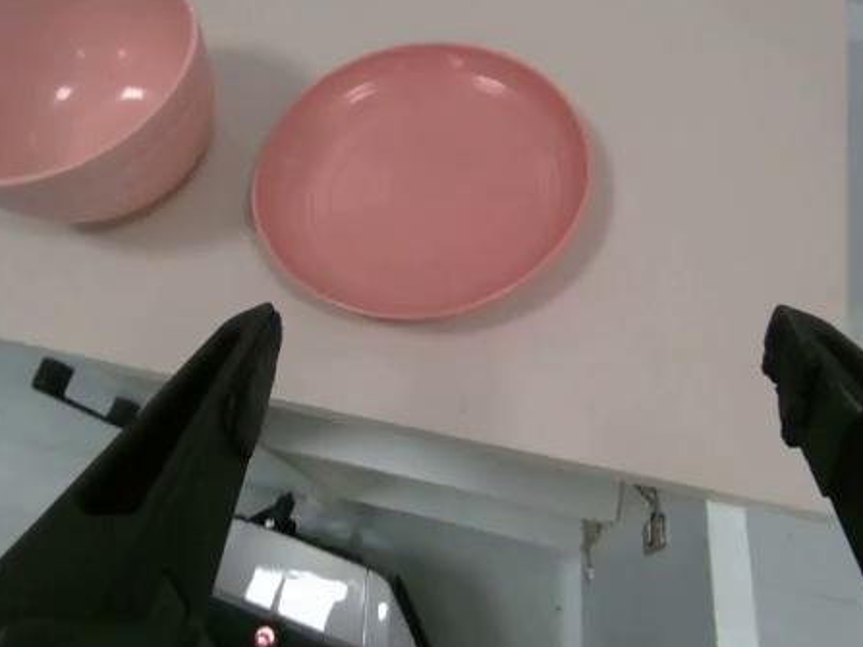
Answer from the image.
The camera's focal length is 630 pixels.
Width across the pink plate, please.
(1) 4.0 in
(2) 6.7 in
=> (2)
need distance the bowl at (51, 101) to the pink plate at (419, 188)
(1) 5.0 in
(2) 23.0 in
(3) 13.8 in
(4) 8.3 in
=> (4)
